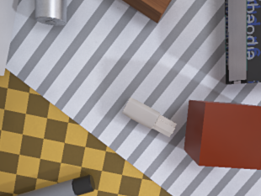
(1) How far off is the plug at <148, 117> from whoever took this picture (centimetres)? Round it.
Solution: About 17cm
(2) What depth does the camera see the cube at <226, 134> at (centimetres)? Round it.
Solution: About 14cm
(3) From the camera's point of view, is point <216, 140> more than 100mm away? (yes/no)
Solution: Yes
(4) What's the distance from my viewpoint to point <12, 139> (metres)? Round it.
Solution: About 0.19m
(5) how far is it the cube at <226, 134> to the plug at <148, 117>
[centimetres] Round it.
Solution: About 6cm
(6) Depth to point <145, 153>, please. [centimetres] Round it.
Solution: About 18cm
